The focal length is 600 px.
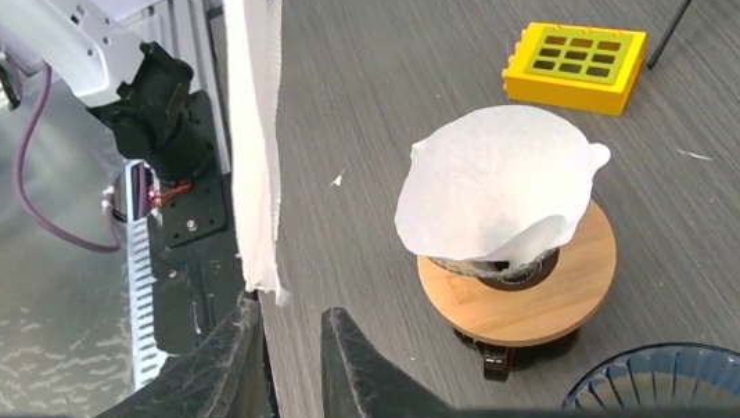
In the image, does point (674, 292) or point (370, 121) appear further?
point (370, 121)

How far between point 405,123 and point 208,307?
257 millimetres

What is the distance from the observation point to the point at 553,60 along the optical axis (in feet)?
1.77

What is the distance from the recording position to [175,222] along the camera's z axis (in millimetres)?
597

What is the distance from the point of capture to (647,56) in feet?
1.83

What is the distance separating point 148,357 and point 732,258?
0.48 metres

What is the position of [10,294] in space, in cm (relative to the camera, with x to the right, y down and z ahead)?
(-39.9, 9.4, 61.9)

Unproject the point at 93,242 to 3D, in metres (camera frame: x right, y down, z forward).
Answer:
(-0.303, 0.037, 0.624)

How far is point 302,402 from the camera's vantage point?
1.554 ft

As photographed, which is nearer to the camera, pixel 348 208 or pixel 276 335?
pixel 276 335

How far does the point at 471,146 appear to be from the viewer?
0.35 meters

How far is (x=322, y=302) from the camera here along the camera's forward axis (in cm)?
51.6

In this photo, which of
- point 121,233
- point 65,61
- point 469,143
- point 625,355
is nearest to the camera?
point 625,355

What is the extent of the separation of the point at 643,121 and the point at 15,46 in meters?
0.80

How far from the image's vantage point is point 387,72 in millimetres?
634

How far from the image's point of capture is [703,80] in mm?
529

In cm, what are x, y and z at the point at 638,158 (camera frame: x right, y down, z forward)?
(21.2, -3.9, 50.8)

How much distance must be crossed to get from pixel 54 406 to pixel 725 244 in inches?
22.80

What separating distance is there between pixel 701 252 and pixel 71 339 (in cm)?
55.5

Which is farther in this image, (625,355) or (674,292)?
(674,292)

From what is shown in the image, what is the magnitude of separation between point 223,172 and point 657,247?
0.40m

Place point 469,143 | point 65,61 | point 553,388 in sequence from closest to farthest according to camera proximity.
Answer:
point 469,143 → point 553,388 → point 65,61

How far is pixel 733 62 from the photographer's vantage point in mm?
531
